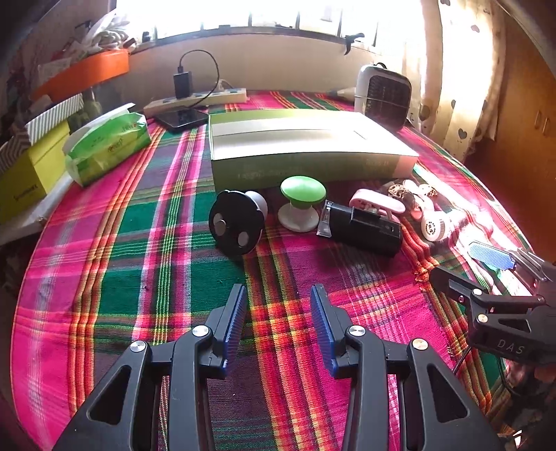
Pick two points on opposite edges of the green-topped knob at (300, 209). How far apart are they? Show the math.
Actual span ≈ 4.3 cm
Edges: (299, 231), (304, 176)
Span in pixels = √((304 − 299)² + (231 − 176)²) = 55 px
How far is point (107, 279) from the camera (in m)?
0.122
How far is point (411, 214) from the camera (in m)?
0.184
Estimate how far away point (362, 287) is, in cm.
13.4
